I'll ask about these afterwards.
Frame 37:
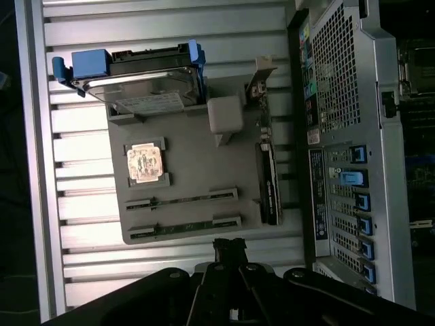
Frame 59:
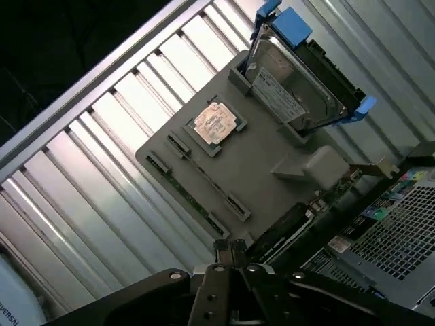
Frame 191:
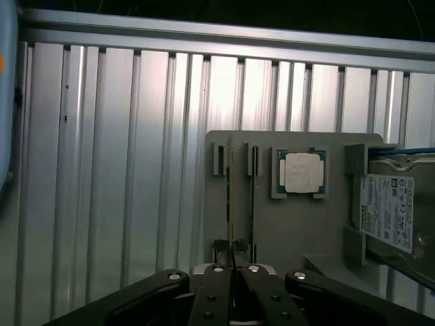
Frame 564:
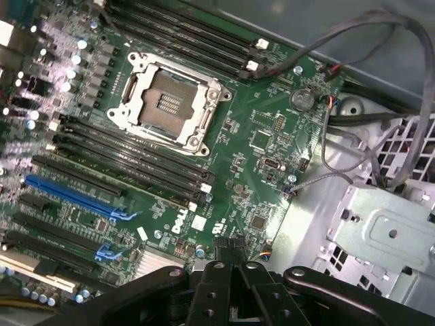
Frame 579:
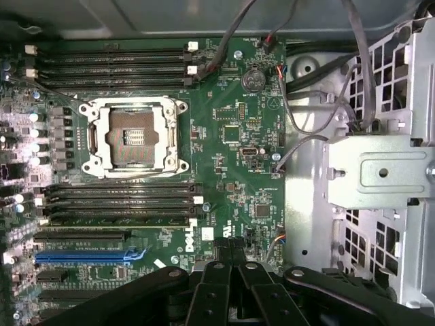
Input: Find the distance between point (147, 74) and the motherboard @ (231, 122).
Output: About 9.0 centimeters
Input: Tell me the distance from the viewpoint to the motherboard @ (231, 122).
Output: About 25.4 centimeters
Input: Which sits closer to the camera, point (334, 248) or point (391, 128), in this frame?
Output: Point (391, 128)
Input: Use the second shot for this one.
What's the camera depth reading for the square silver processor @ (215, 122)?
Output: About 33.7 centimeters
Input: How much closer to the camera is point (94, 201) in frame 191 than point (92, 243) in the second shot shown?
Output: 5.1 centimeters
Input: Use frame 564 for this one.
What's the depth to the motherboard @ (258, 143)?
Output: About 25.6 centimeters
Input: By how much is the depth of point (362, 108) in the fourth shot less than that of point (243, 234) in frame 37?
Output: 9.7 centimeters
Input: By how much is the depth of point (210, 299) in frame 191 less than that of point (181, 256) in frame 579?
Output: 18.1 centimeters
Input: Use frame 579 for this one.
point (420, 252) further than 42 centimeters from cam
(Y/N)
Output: N
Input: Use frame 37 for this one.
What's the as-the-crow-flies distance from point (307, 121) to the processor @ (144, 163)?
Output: About 21.7 centimeters
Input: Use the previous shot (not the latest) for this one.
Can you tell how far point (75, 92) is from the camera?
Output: About 25.3 centimeters
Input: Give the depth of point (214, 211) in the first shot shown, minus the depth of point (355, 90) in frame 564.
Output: 9.1 centimeters
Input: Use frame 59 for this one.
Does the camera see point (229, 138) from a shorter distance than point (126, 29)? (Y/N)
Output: Y
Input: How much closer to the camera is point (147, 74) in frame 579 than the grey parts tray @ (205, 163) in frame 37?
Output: 10.7 centimeters
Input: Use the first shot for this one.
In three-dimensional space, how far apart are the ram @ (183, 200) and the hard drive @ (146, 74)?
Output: About 18.3 centimeters
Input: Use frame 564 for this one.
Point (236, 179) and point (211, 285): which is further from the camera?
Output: Point (236, 179)
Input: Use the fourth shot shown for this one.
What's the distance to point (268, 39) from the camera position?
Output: About 24.8 centimeters
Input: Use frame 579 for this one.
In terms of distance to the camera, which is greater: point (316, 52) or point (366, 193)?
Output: Point (316, 52)
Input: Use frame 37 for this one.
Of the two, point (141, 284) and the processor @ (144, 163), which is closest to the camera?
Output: Point (141, 284)
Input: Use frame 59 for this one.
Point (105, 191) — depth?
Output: About 35.5 centimeters
